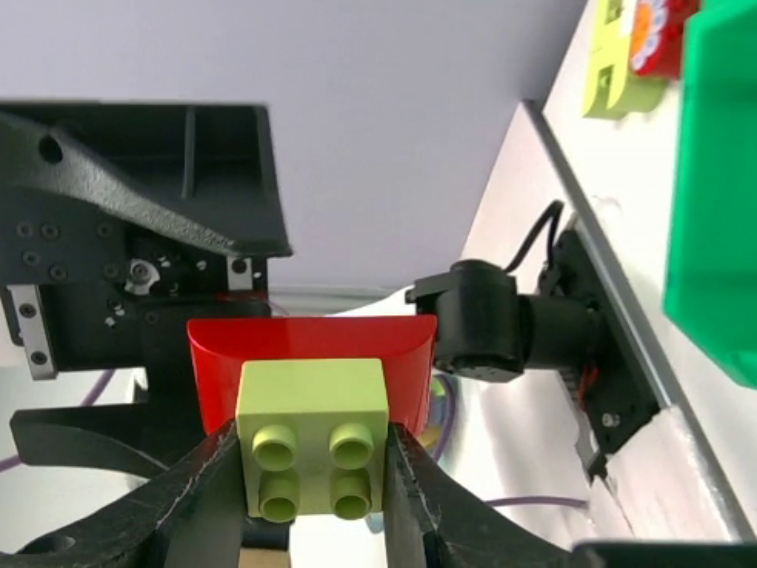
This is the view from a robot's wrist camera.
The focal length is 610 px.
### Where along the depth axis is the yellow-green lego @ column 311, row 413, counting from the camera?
approximately 12.5 centimetres

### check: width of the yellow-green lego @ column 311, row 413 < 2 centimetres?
nope

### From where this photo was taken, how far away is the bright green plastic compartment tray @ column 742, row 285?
approximately 29.8 centimetres

